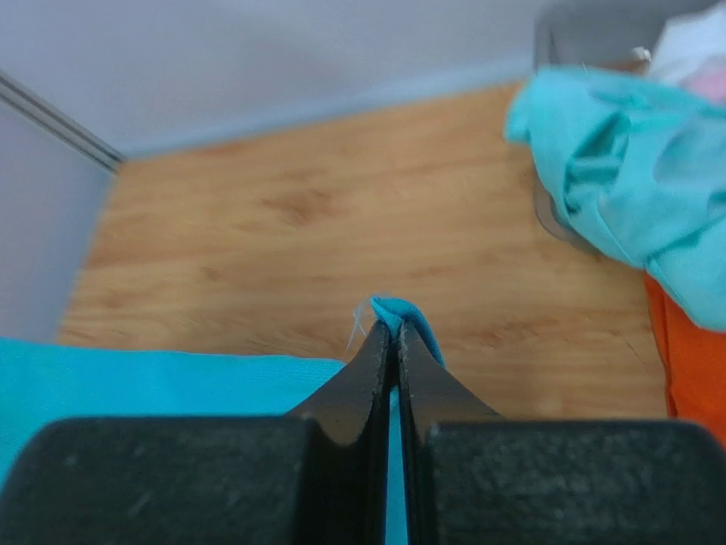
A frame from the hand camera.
Question: Let me know the depth of the spot at (661,397). Use inches. A rough figure will do. Answer in JSON.
Answer: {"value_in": 16}

Question: Work out which of the spot at (708,119) and the spot at (620,519) is closer to the camera. Answer in JSON.
Answer: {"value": "spot at (620,519)"}

Question: Is the spot at (473,265) or the spot at (432,417) the nearer one? Answer in JSON.
Answer: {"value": "spot at (432,417)"}

Question: Find the depth of the spot at (117,60). Use inches. A rough figure will do. Answer in JSON.
Answer: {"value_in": 29}

Question: Find the depth of the spot at (115,276). Use inches. A rough figure will do. Answer in JSON.
Answer: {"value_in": 31}

